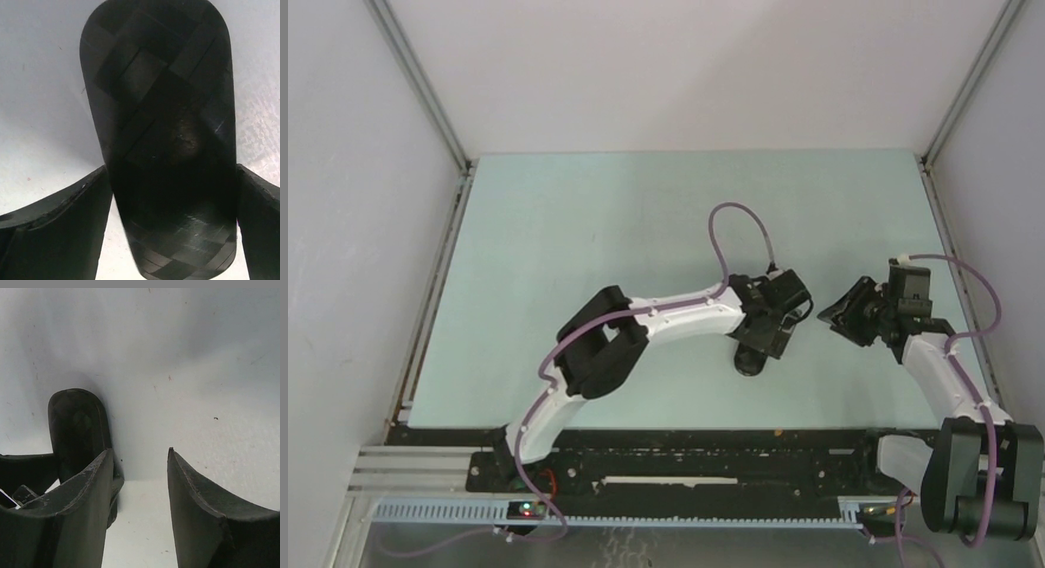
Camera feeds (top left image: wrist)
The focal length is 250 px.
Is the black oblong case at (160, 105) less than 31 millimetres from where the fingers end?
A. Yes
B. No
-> B. No
